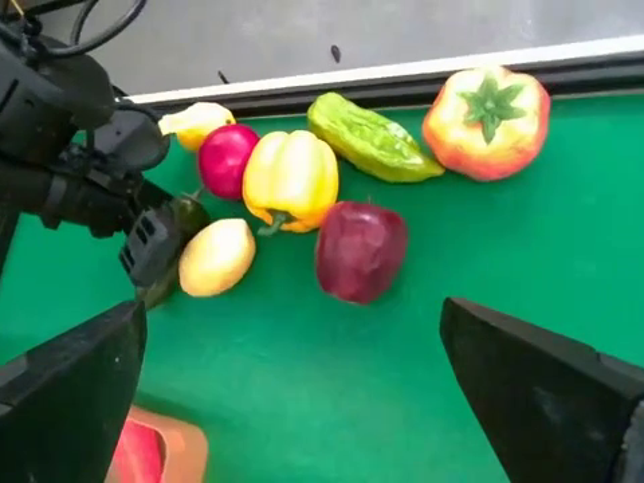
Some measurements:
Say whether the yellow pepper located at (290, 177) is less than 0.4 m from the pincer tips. yes
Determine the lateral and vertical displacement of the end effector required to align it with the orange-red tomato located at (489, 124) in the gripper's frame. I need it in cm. Aligning the claw with the orange-red tomato located at (489, 124) in the end effector's frame takes 14.1 cm to the right and 2.8 cm up.
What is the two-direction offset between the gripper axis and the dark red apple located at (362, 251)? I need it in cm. To center the dark red apple located at (362, 251) on the tool axis, the gripper moves 6.1 cm to the right and 5.9 cm down.
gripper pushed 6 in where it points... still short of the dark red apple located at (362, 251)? yes
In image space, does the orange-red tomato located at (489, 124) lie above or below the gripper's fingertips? In the 2D image, the orange-red tomato located at (489, 124) is above the gripper's fingertips.
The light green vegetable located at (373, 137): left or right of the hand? Relative to my fingers, the light green vegetable located at (373, 137) is on my right.
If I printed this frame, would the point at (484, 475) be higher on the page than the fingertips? No.
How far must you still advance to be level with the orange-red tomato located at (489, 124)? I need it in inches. For the fingertips to be even with the orange-red tomato located at (489, 124), the arm must advance 8.1 in.
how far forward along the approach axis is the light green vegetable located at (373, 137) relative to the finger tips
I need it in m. The gripper's remaining advance to be level with the light green vegetable located at (373, 137) is 0.260 m.
